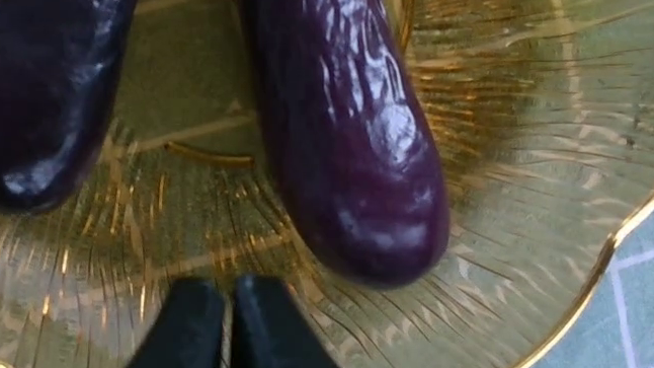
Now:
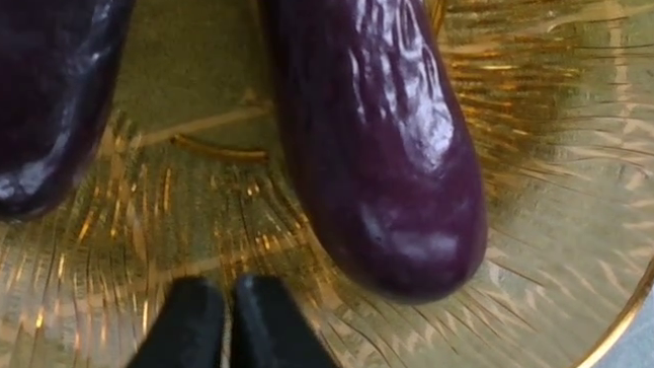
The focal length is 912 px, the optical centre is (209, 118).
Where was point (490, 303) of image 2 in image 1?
[462, 297]
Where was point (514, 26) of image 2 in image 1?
[474, 42]
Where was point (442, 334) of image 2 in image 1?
[418, 326]
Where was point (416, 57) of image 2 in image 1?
[380, 64]
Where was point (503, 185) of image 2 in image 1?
[469, 186]
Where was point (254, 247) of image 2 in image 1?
[242, 245]
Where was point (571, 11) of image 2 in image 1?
[526, 28]
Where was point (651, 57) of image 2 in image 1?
[601, 67]
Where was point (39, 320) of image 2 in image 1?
[45, 312]
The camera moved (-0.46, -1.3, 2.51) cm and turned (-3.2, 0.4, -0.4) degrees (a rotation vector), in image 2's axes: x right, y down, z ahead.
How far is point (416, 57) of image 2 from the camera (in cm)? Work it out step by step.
Same point in image 1: (380, 64)
Lens distortion: small
With the camera's turn undone = (380, 64) rotated by (3.2, -0.4, 0.4) degrees = (375, 14)
Shift in y = 14 - 57 = -43 px
Pixels from centre = 14 - 118 = -104 px
Depth = (focal length * move down - pixels from centre * move ahead) / shift = (912 * (-1.3) - (-104) * 2.51) / (-43) = (-1185.6 - (-261.04)) / (-43) = -924.56 / (-43) = 21.5 cm
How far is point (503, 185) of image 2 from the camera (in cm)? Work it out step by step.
Same point in image 1: (469, 186)
Lens distortion: small
With the camera's turn undone = (469, 186) rotated by (3.2, -0.4, 0.4) degrees = (461, 137)
Shift in y = 137 - 185 = -48 px
Pixels from centre = 137 - 118 = 19 px
Depth = (focal length * move down - pixels from centre * move ahead) / shift = (912 * (-1.3) - 19 * 2.51) / (-48) = (-1185.6 - 47.69) / (-48) = -1233.29 / (-48) = 25.7 cm
